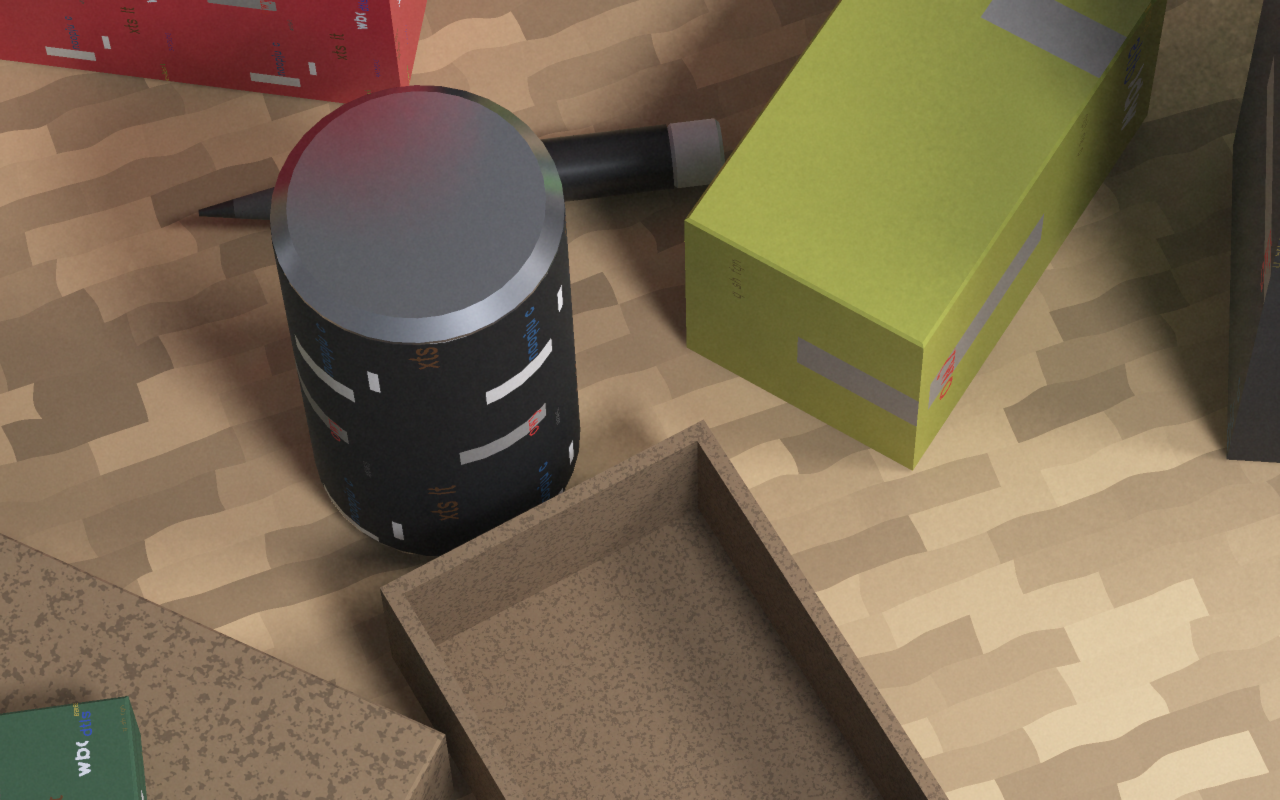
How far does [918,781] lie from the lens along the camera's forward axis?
3.221ft

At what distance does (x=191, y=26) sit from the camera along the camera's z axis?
1.089 meters

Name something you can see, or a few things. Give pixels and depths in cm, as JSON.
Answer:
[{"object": "box", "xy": [910, 200], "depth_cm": 101.9}]

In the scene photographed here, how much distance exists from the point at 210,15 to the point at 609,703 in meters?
0.203

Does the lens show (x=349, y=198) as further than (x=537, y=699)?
No

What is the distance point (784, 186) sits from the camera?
40.23 inches

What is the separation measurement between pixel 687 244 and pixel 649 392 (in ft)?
0.188

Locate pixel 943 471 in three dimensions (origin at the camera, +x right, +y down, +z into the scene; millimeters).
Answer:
(75, 18, 1062)

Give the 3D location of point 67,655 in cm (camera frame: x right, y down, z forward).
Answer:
(-13.3, 6.0, 100.3)

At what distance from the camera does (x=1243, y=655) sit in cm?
103.8

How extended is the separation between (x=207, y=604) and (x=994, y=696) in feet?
0.632

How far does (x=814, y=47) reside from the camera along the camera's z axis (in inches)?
40.90

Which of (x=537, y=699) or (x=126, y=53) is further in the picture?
(x=126, y=53)

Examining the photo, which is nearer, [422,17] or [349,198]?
[349,198]

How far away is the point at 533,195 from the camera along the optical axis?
95.9cm

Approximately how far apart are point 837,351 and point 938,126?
2.32 inches

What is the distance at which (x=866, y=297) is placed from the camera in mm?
1008

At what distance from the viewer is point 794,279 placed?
3.318 ft
